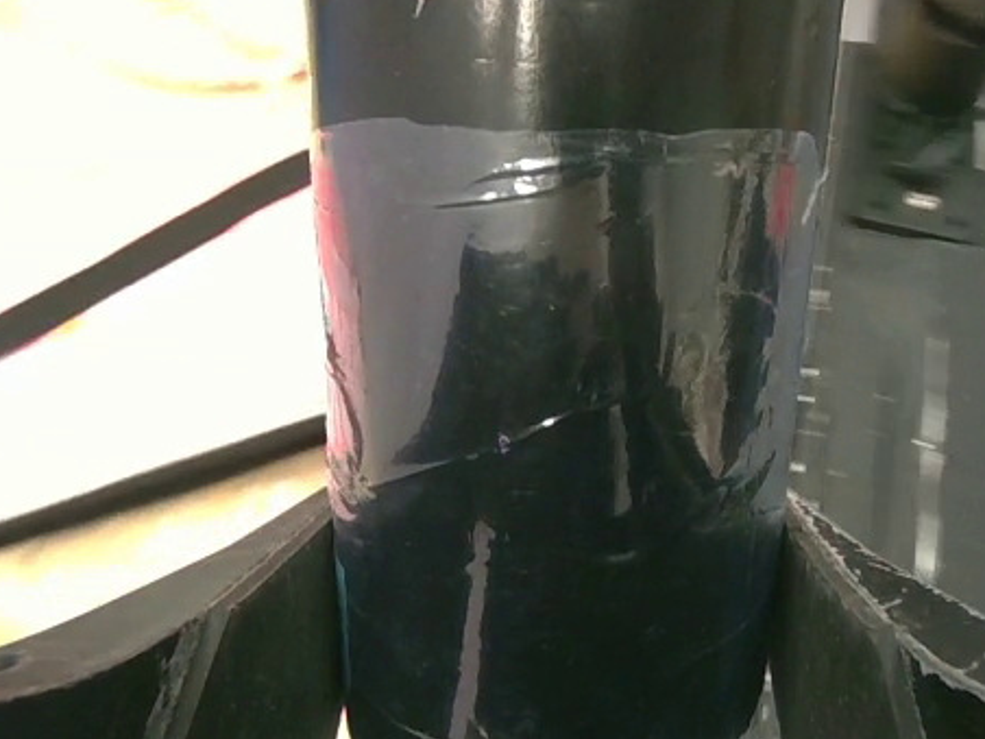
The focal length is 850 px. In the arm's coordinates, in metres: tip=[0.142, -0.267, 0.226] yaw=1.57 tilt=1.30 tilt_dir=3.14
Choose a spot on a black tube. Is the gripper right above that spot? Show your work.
Black tube: at (576, 110)
Spot straight below the gripper: (564, 502)
Offset right in the picture ≈ 0.002 m
Offset up in the picture ≈ 0.013 m
Picture right, in the arm's axes = (cos(yaw), sin(yaw)) = (cos(1.57), sin(1.57)) = (0.001, 1.000)
Picture up, in the arm's axes = (-sin(yaw), cos(yaw)) = (-1.000, 0.001)
Move = offset right × picture right + offset up × picture up = 0.002 × (0.001, 1.000) + 0.013 × (-1.000, 0.001) = (-0.013, 0.002) m
Goal = tip + move = (0.142, -0.267) + (-0.013, 0.002) = (0.129, -0.265) m
Length of the move = √((-0.013)² + 0.002²) = 0.013 m
Lined up (within 0.02 m)? 0.013 < 0.02, so yes
